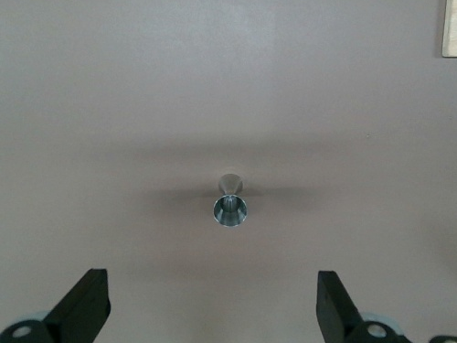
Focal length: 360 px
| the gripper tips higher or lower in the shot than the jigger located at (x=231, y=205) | lower |
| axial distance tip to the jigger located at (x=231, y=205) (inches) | 13.3 |
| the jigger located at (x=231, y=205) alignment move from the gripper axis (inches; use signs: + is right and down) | 0.1, 2.3 |
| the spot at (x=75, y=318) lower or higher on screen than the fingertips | lower |
